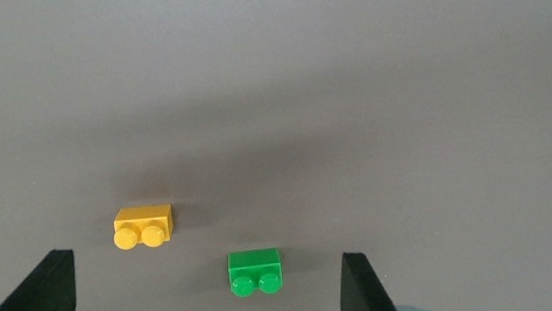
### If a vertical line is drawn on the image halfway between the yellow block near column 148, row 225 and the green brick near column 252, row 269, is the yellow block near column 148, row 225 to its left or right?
Left

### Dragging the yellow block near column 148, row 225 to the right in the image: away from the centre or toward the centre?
Toward the centre

